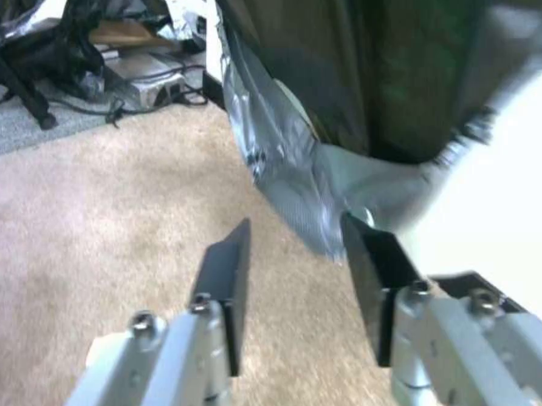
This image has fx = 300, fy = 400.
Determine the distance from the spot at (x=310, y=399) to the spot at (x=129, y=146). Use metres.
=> 0.535
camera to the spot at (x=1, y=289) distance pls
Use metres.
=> 0.407
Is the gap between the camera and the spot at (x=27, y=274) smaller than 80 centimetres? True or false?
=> true
